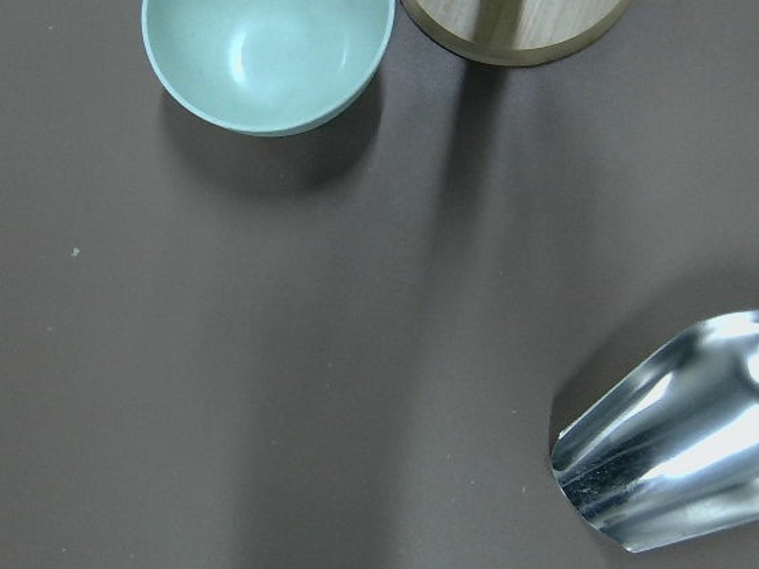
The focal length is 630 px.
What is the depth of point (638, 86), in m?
0.359
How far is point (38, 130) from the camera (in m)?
0.395
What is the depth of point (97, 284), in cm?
38.0
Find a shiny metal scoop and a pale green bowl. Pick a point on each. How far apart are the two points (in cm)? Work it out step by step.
Shiny metal scoop: at (672, 460), depth ≈ 32.0 cm
Pale green bowl: at (266, 33), depth ≈ 37.7 cm
Difference across the image ≈ 31.9 cm
Depth difference = 37.7 - 32.0 = 5.7 cm
Total distance = sqrt(difference across the image^2 + depth difference^2) = sqrt(31.9^2 + 5.7^2) = 32.4 cm
